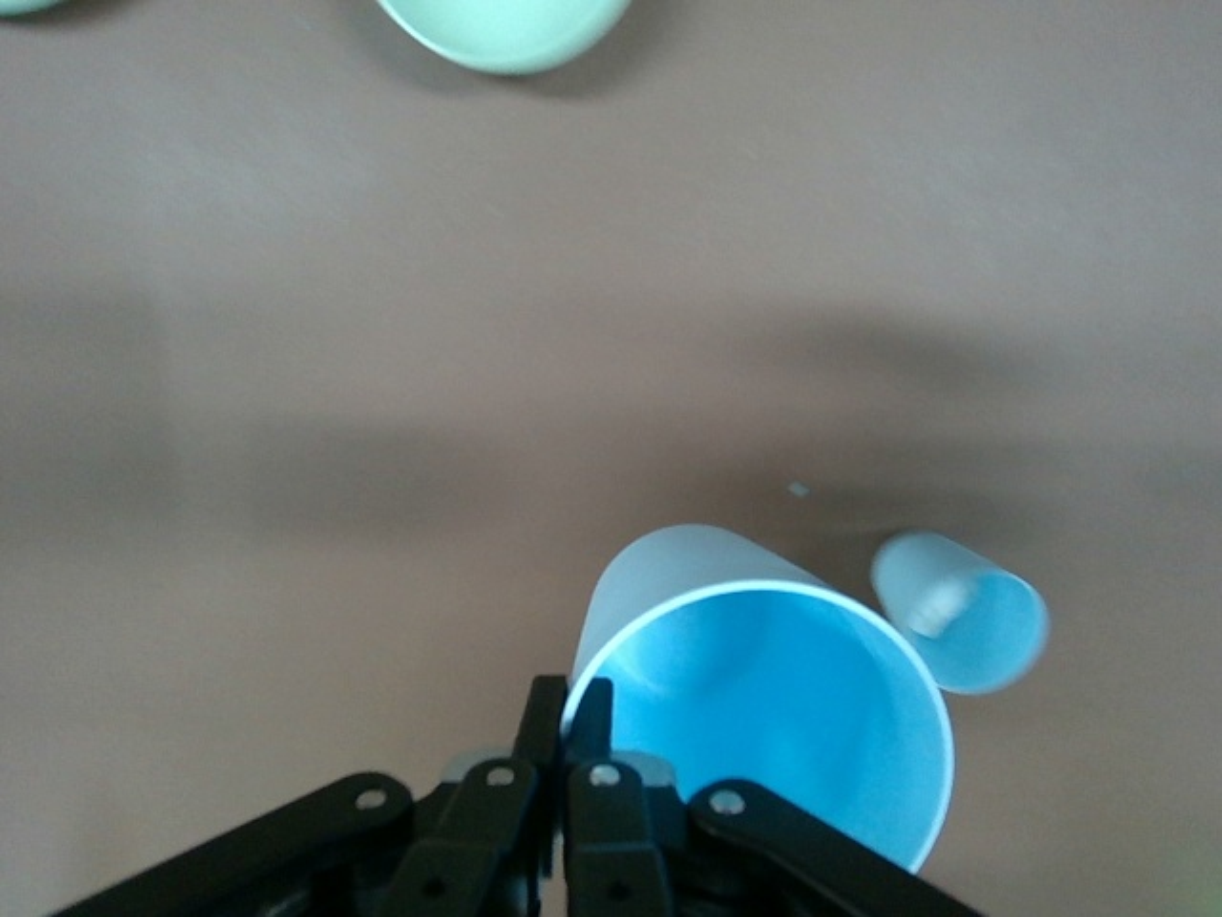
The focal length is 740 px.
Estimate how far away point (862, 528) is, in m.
0.476
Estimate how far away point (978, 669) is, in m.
0.420
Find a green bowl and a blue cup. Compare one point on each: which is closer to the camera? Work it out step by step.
Green bowl: at (493, 37), depth ≈ 36.9 cm
Blue cup: at (974, 619), depth ≈ 43.2 cm
Compare the depths: 36.9 < 43.2
Closer: green bowl
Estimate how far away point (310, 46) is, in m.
0.388
